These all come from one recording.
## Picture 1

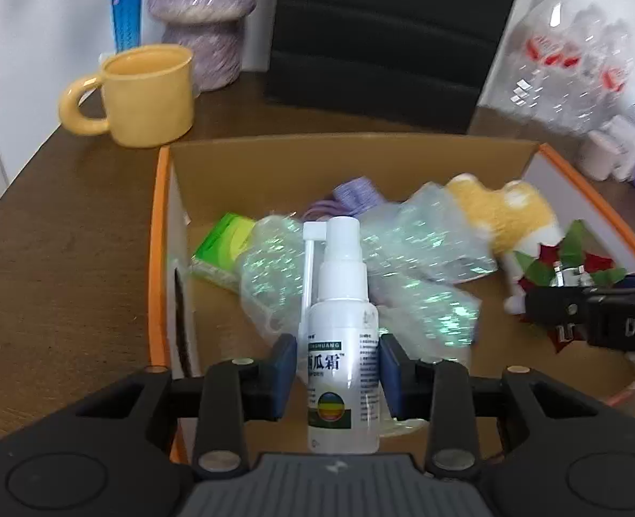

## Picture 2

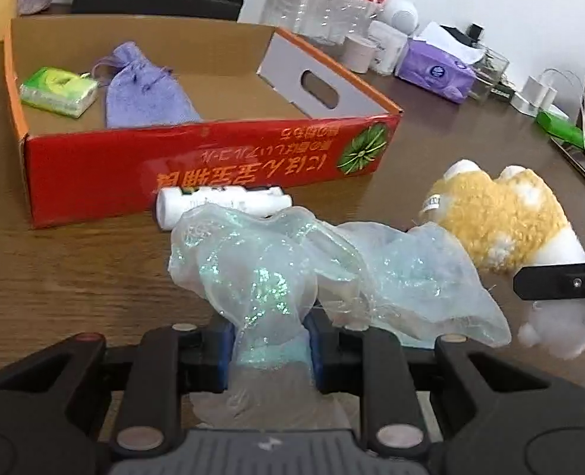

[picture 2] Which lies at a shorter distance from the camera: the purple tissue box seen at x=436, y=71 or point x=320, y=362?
point x=320, y=362
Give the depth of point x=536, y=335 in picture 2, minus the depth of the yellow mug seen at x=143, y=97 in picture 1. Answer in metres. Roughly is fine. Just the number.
-0.09
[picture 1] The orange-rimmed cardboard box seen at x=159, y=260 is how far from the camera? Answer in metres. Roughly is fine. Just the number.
0.17
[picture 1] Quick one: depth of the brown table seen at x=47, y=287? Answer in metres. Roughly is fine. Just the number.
0.24
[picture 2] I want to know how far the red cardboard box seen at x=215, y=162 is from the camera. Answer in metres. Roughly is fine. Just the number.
0.31
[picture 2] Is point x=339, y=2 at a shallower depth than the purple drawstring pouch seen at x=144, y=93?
no
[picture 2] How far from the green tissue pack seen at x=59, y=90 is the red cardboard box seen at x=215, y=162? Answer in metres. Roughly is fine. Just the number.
0.18
